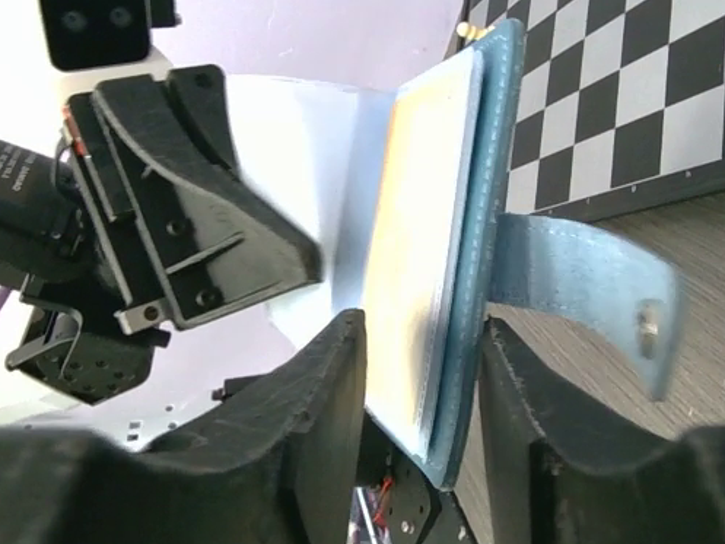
Q: Would the gripper still be short of the pale whitish card after advancing 70 mm in the direction it points? Return a boolean.
A: False
